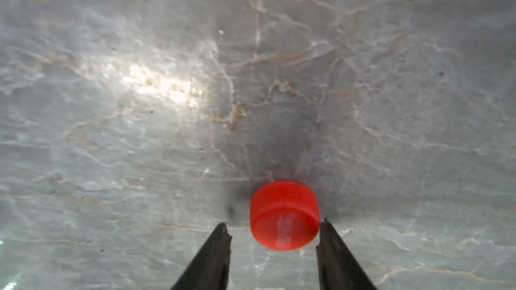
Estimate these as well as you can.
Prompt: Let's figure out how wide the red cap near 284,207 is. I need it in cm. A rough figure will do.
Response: Probably around 3 centimetres.

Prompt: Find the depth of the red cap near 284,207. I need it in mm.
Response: The camera is 79 millimetres from the red cap near 284,207.

